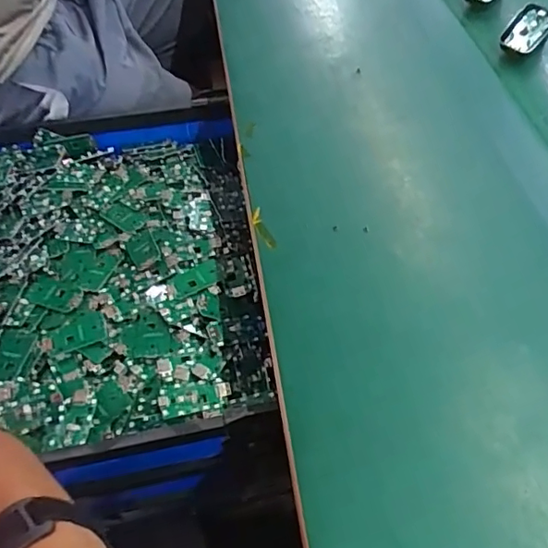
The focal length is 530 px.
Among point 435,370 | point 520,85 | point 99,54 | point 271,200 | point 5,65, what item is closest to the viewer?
point 435,370

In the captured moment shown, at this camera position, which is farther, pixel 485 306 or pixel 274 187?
pixel 274 187

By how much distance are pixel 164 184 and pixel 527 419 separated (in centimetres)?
47.9

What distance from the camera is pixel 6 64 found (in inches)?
27.27

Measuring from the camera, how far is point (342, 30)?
0.643 meters

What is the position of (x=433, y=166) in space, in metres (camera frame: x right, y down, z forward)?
(0.150, -0.101, 0.489)

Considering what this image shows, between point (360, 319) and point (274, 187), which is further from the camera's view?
point (274, 187)

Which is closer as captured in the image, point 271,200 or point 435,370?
point 435,370

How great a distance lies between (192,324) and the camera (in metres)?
0.544

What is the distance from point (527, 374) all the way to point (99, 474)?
1.218ft

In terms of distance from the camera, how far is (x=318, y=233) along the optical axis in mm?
466

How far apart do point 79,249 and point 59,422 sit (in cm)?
21.3

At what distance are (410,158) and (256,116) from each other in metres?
0.168

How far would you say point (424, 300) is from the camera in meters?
0.411

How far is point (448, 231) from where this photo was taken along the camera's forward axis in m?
0.441

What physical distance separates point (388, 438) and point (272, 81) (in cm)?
40.8

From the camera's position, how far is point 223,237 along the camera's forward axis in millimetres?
601

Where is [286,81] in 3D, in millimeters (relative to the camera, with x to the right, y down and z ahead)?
(15, -216, 594)

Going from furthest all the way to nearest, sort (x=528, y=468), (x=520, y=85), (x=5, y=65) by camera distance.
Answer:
(x=5, y=65) → (x=520, y=85) → (x=528, y=468)

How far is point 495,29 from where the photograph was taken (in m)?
0.628

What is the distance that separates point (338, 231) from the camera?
0.467 m

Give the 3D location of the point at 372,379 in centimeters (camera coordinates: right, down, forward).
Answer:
(7.3, 7.7, 38.8)

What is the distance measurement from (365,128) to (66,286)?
36.0 cm
